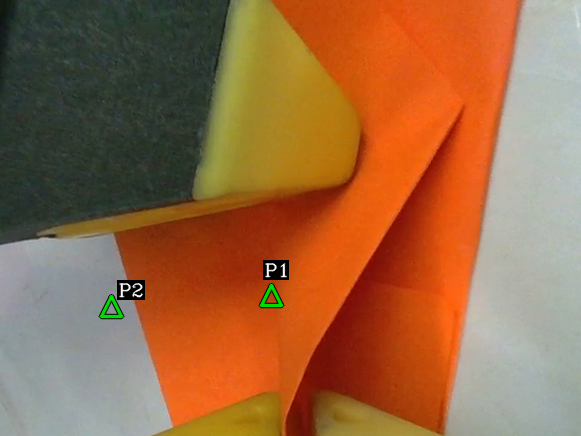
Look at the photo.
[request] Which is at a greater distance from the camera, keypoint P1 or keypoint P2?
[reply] keypoint P2
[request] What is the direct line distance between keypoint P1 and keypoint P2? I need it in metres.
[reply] approx. 0.073 meters
